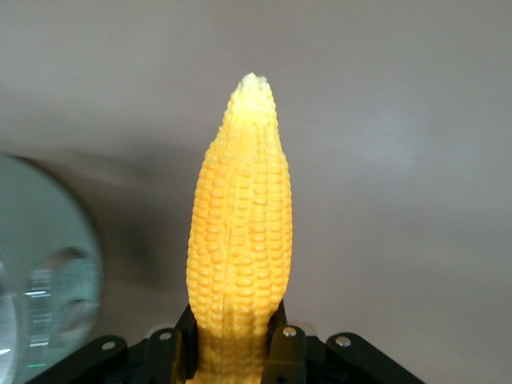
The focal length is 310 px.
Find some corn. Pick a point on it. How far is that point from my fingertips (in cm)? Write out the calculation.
Where the fingertips would meet: at (237, 305), depth ≈ 16.4 cm
Corn: at (238, 260), depth ≈ 11.5 cm
Ahead = object depth - fingertip depth = 11.5 - 16.4 = -4.9 cm
Right of the fingertips ≈ 0.4 cm
Down from the fingertips ≈ -3.5 cm
Total distance = sqrt(ahead^2 + right^2 + down^2) = sqrt((-4.9)^2 + 0.4^2 + (-3.5)^2) = 6.0 cm
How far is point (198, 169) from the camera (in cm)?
33.5
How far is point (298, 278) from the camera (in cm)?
35.3
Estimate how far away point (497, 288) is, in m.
0.349
